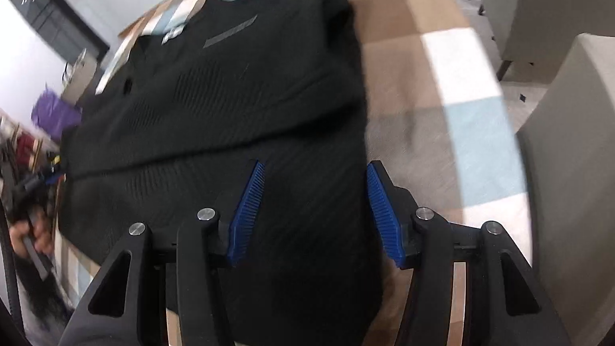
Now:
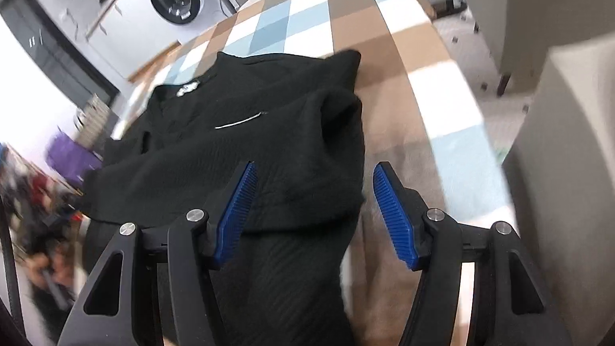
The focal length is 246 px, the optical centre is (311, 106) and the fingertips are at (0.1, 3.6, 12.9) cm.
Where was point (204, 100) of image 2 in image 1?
[191, 42]
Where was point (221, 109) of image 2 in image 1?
[208, 49]
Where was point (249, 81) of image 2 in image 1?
[240, 24]
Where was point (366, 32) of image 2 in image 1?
out of view
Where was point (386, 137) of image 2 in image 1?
[395, 100]
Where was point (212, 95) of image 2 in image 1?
[200, 37]
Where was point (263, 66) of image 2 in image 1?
[256, 9]
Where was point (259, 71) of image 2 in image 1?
[251, 14]
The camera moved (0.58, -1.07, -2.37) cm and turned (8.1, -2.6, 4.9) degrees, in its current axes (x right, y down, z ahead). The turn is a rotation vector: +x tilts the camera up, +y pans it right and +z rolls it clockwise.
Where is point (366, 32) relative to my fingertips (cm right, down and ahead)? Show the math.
Match in image 1: out of view, so can't triangulate
Estimated depth ≈ 24.9 cm
Right of the camera ≈ 5.9 cm
Down from the camera ≈ -7.9 cm
Offset = (right, down, depth) − fingertips = (5.9, -7.9, 24.9) − (0.1, 3.6, 12.9) = (5.8, -11.5, 12.0) cm
Between the fingers? no
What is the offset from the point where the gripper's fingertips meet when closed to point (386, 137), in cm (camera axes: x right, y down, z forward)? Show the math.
Match in image 1: (395, 100)
Lens distortion: small
Without the rotation = (395, 100) rotated by (-8.1, 2.6, -4.9) degrees = (409, 127)
Disparity in x = 409 − 386 = 23 px
Pixels from centre = 409 − 311 = 98 px
Depth = (focal length × move right − pixels from centre × move ahead) ÷ disparity = (246 × 0.58 − 98 × (-2.37)) ÷ 23 = (142.68 − (-232.26)) ÷ 23 = 374.94 ÷ 23 = 16.3 cm
Right of the camera ≈ 5.2 cm
Down from the camera ≈ 2.2 cm
Offset = (right, down, depth) − fingertips = (5.2, 2.2, 16.3) − (0.1, 3.6, 12.9) = (5.1, -1.4, 3.4) cm
Between the fingers? no
